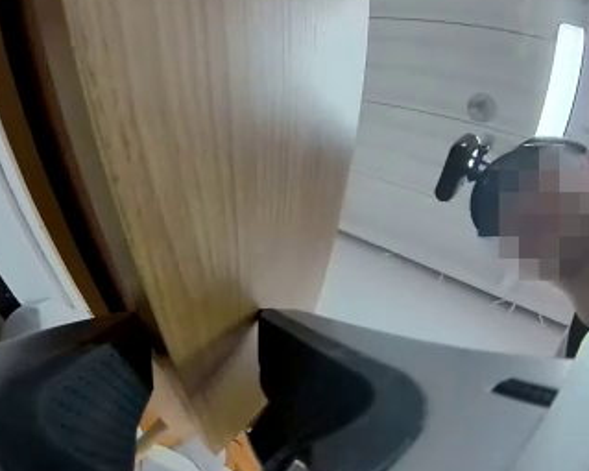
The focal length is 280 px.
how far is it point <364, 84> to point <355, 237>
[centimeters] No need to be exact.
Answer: Approximately 151 cm.
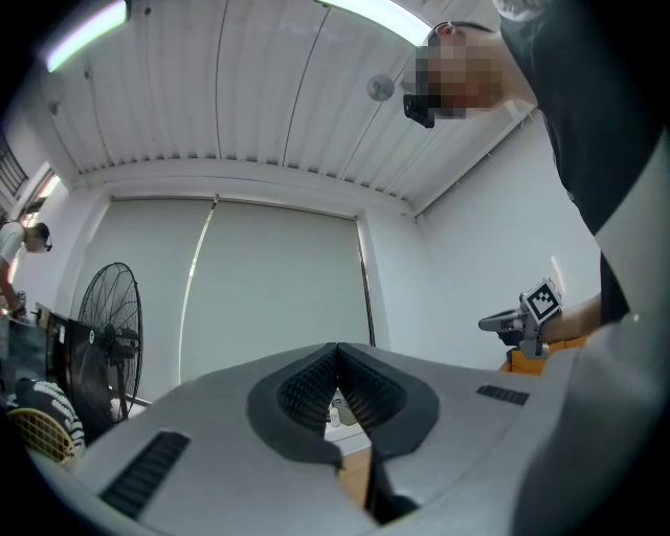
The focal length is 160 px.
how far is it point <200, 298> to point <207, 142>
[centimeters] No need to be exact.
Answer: Approximately 148 cm.
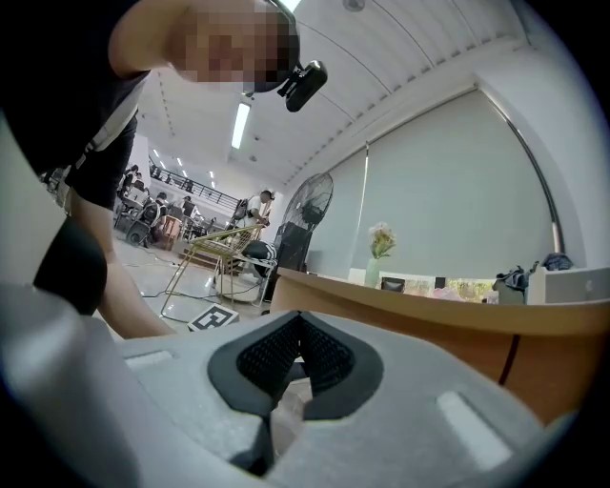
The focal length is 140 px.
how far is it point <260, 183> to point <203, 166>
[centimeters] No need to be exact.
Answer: Approximately 172 cm.
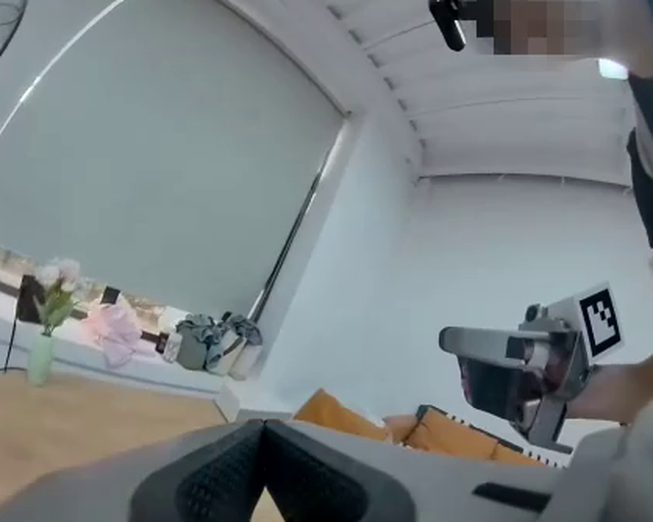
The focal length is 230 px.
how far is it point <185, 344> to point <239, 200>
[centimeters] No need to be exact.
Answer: Approximately 85 cm.
